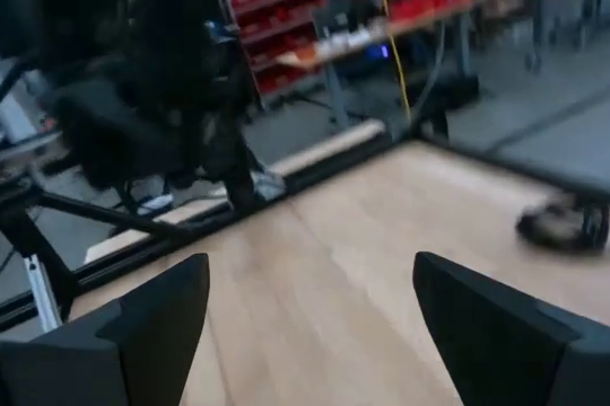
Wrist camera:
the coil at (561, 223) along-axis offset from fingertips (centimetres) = 27.9
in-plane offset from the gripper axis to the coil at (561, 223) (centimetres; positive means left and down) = -31.2, 10.6
